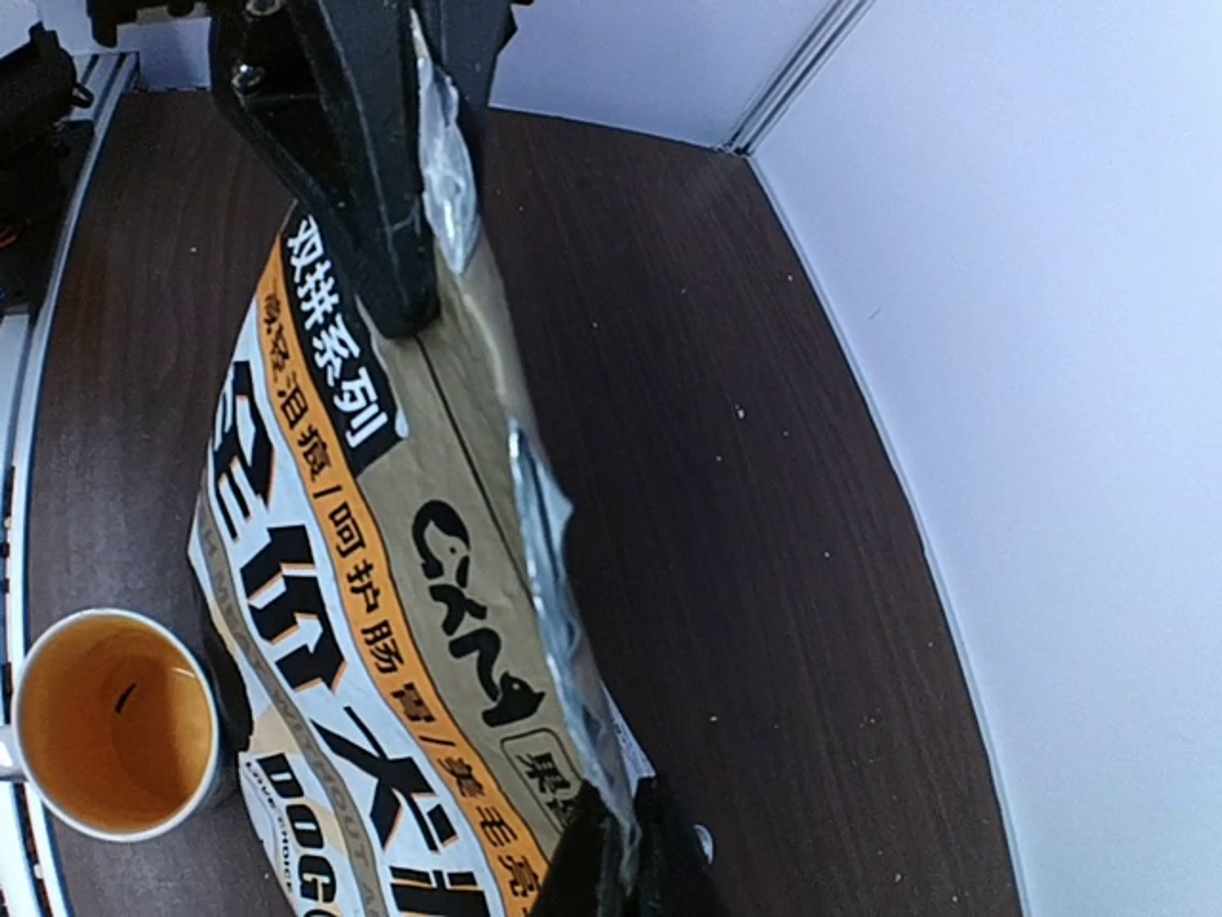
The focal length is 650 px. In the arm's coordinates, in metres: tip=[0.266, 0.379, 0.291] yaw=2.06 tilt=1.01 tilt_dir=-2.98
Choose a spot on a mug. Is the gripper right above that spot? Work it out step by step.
Mug: at (111, 734)
Where the gripper would land: (397, 782)
Gap right in the picture ~ -0.160 m
Gap up in the picture ~ -0.002 m
Picture right, in the arm's axes = (cos(yaw), sin(yaw)) = (cos(2.06), sin(2.06)) = (-0.470, 0.883)
Picture up, in the arm's axes = (-sin(yaw), cos(yaw)) = (-0.883, -0.470)
Move = gap right * picture right + gap up * picture up = -0.160 * (-0.470, 0.883) + (-0.002) * (-0.883, -0.470) = (0.077, -0.140) m
New position = tip + move = (0.266, 0.379) + (0.077, -0.140) = (0.343, 0.239) m
Distance to move = sqrt(0.077**2 + (-0.140)**2) = 0.160 m
Lined up (within 0.02 m)? 0.160 >= 0.02, so no
